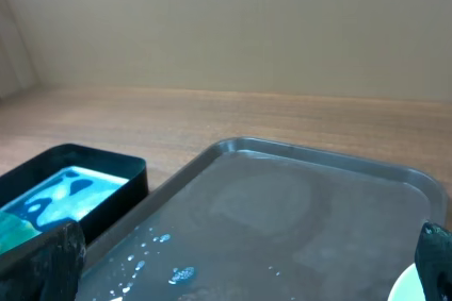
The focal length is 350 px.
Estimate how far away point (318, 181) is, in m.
0.411
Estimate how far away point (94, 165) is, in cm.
48.4
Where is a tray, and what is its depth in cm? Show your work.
Pixel: (280, 223)
Edges: (119, 220), (444, 220)
Size in the image = 444 - 119 = 325 px
True size ≈ 32.6 cm
Distance = focal length · true size / size in the image = 350 · 32.6 / 325 = 35.1 cm
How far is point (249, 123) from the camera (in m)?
0.574
